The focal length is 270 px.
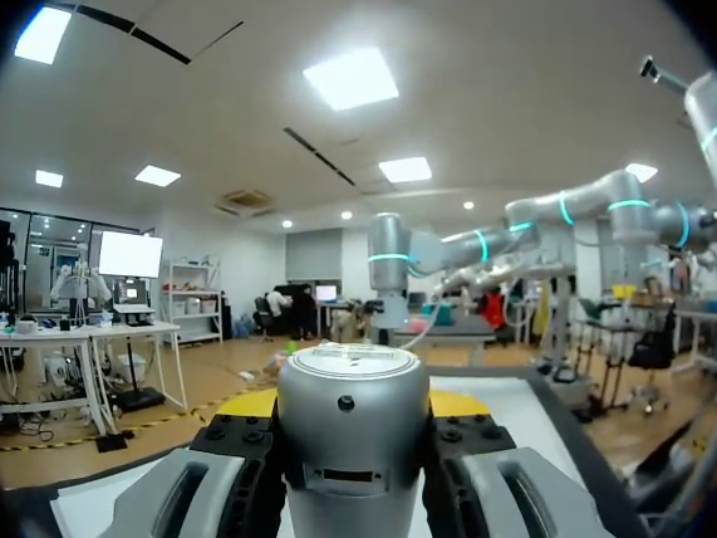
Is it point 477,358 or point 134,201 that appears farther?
point 134,201

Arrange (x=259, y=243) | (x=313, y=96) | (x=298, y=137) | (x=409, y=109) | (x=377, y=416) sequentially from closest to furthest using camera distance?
1. (x=377, y=416)
2. (x=313, y=96)
3. (x=409, y=109)
4. (x=298, y=137)
5. (x=259, y=243)

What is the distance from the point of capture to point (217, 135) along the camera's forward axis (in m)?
2.269

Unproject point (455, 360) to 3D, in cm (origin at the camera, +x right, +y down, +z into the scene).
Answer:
(125.5, 117.4, 314.9)

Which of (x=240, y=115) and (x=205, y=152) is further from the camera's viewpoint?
(x=205, y=152)

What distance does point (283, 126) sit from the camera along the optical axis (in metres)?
2.326

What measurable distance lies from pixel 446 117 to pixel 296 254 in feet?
14.395

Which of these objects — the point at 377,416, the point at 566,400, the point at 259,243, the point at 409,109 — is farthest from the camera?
the point at 259,243

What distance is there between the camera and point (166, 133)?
198.9 cm

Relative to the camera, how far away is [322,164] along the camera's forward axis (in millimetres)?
3205

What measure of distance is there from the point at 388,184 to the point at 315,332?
10.684ft

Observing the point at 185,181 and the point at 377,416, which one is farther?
the point at 185,181

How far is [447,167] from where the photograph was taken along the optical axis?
325.3 centimetres

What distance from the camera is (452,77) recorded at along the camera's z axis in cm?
162.7

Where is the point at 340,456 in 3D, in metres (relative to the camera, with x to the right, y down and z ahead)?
(-0.005, 0.055, 0.064)

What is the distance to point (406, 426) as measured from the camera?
0.227 feet

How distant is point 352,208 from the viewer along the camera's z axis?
4.643 m

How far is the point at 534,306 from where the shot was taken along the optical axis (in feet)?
13.869

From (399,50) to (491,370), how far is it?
6.585ft

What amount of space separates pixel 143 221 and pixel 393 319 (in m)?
5.821

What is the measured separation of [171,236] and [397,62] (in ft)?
15.058

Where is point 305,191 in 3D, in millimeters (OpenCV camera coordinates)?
(-833, -1227, 4044)

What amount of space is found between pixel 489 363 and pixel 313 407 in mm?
3672
